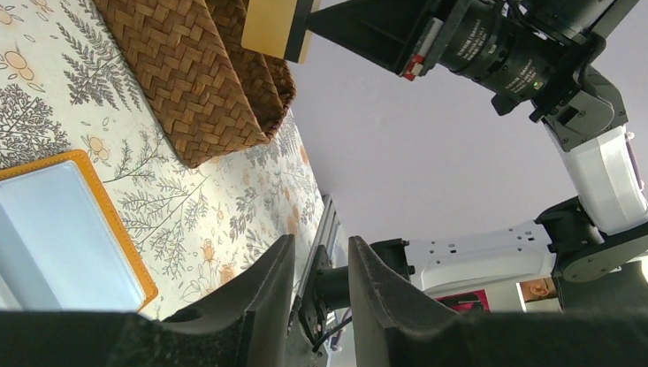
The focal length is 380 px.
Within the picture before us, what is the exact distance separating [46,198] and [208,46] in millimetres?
154

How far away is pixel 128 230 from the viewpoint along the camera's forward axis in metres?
0.252

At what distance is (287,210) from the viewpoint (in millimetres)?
572

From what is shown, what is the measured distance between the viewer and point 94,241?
206 millimetres

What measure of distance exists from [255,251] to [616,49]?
732 millimetres

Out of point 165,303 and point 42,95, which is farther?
point 165,303

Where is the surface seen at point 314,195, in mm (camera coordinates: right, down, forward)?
(-19, 25, 750)

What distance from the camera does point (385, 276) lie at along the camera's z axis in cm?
9.8

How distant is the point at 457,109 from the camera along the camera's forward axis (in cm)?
76.6

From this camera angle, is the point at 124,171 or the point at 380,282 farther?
the point at 124,171

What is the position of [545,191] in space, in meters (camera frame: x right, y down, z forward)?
(0.477, 0.017, 0.808)

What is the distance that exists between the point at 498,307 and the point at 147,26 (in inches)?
48.75

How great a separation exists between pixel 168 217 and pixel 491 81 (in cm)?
29.4

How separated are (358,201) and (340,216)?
0.057m

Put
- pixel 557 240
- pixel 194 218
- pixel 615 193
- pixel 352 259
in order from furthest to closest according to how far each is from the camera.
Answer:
pixel 557 240, pixel 615 193, pixel 194 218, pixel 352 259

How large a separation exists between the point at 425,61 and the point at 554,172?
0.643m

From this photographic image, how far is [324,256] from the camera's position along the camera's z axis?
0.661 m

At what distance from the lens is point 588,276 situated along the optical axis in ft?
1.656

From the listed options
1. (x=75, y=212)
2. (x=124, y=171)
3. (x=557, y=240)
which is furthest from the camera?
(x=557, y=240)

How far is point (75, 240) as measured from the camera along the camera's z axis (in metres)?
0.196

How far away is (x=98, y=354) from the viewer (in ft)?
0.100

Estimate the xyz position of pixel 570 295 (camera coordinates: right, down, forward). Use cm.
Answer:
(66.3, 30.2, 100.0)

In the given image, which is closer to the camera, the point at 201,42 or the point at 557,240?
the point at 201,42
